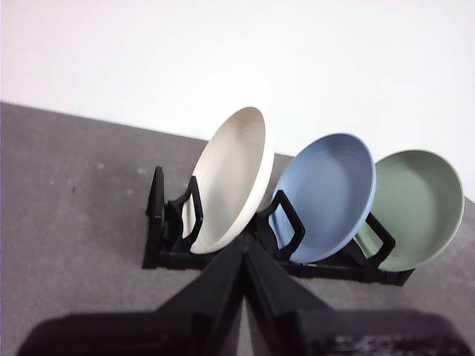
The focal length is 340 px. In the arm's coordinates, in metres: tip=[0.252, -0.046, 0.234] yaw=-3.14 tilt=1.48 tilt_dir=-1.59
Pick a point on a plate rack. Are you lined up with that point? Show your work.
Plate rack: at (167, 249)
Where the gripper would land if lowered straight down: below the image
Error right in the image ≈ -0.036 m
Error up in the image ≈ 0.225 m
Image right, in the arm's axes = (cos(yaw), sin(yaw)) = (cos(-3.14), sin(-3.14)) = (-1.000, -0.002)
Image up, in the arm's axes = (-sin(yaw), cos(yaw)) = (0.002, -1.000)
Move = error right · image right + error up · image up = -0.036 · (-1.000, -0.002) + 0.225 · (0.002, -1.000) = (0.036, -0.225) m
New position = tip + move = (0.252, -0.046) + (0.036, -0.225) = (0.288, -0.271) m
Length of the move = √(0.036² + (-0.225)²) = 0.228 m
Lined up (within 0.02 m)? 0.228 ≥ 0.02, so no
